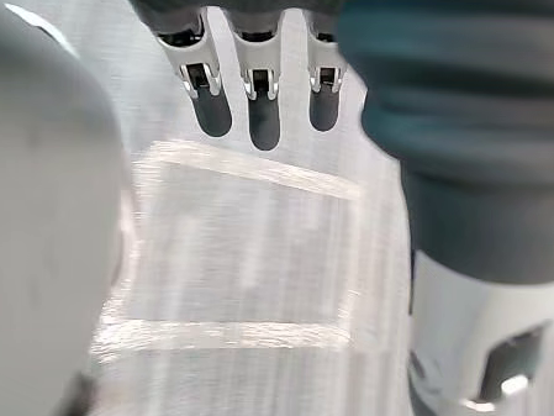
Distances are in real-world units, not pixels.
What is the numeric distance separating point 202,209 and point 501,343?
1.689ft

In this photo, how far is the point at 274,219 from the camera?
0.608m

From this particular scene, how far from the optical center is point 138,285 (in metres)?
0.519

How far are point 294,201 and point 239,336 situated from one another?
22.7 cm

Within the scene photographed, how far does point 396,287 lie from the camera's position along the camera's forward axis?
2.324ft

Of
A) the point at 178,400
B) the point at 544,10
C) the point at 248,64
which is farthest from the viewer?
the point at 178,400

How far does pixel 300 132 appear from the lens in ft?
2.083

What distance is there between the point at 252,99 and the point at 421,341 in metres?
0.118

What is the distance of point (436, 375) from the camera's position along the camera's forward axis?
77 millimetres

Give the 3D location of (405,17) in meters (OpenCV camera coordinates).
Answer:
(0.018, -0.026, 0.050)

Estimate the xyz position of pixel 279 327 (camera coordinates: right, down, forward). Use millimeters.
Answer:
(4, 190, 603)

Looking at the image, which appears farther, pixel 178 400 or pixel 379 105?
pixel 178 400

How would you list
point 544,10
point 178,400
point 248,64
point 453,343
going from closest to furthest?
point 544,10 < point 453,343 < point 248,64 < point 178,400

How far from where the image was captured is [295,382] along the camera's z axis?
61.0 centimetres

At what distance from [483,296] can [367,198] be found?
64.2 cm

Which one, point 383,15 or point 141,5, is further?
point 141,5

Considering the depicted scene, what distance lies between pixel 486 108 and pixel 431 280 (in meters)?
0.032

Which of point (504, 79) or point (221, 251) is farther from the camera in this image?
point (221, 251)

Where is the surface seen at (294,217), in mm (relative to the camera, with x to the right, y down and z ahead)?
(29, 15, 622)

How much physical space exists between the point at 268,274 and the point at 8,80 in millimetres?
456

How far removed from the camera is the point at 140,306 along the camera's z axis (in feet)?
1.704

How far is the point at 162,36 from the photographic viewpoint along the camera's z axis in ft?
0.359

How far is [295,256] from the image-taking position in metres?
0.620
